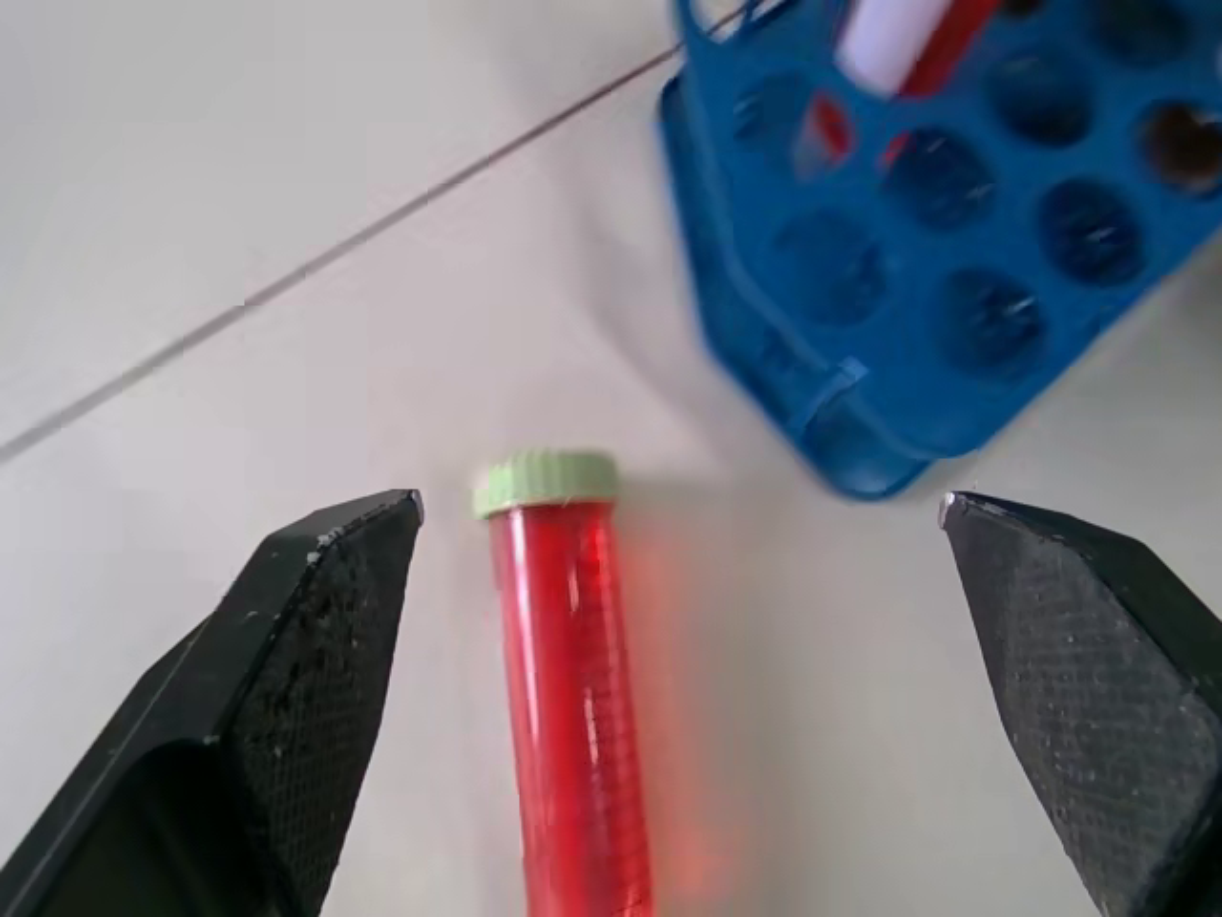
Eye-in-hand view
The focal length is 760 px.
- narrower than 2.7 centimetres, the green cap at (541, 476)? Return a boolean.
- true
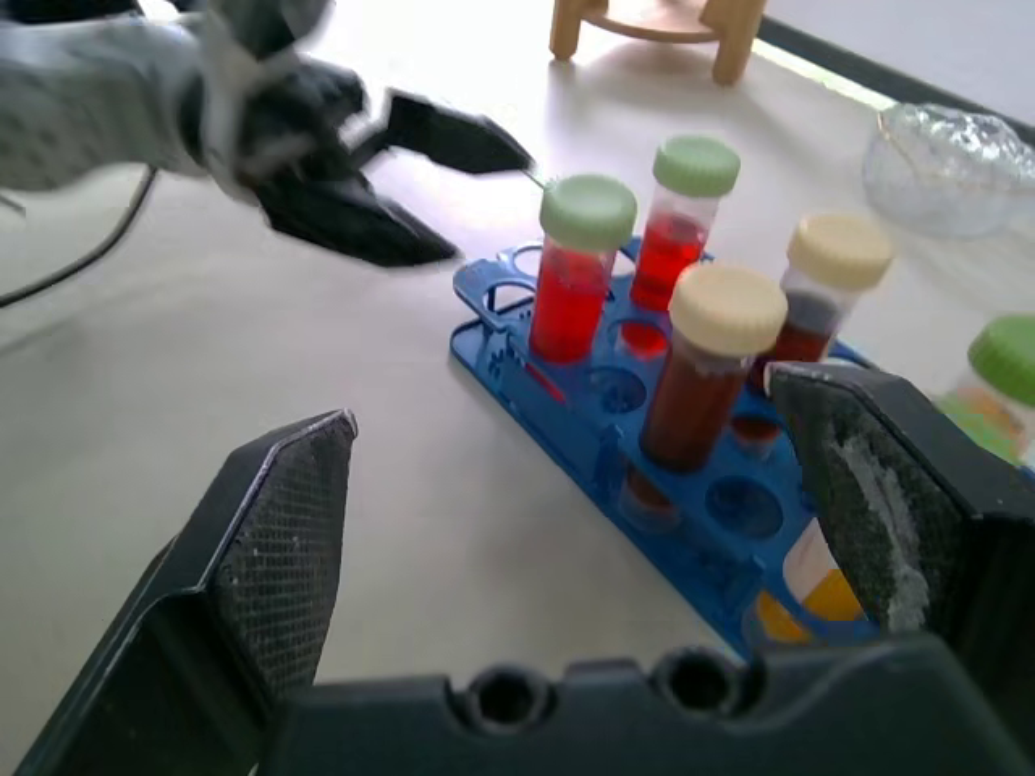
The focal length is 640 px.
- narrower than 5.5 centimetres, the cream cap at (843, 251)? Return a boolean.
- true
